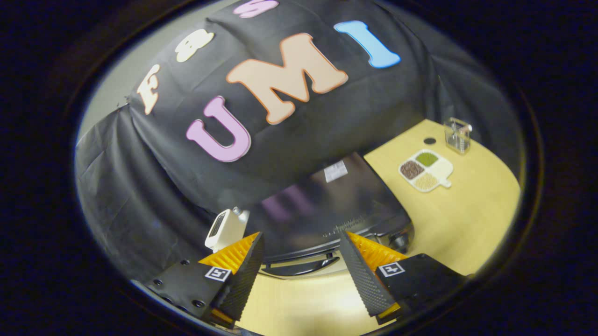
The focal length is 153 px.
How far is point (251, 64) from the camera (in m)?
0.385
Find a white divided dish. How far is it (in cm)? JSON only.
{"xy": [426, 170], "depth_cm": 36.5}
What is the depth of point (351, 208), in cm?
22.0
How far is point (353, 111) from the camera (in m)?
0.519
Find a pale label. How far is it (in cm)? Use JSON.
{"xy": [336, 171], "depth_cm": 32.3}
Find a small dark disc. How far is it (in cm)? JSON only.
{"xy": [429, 140], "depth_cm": 44.9}
